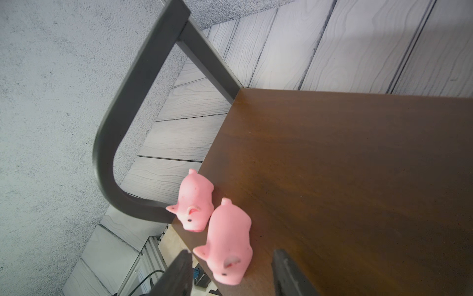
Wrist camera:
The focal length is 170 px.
Operator: Please report the left/right offset of the pink pig seen at (x=227, y=251) from the gripper. Report lengths in centimetres. A rough figure will do.
Robot: left by 1
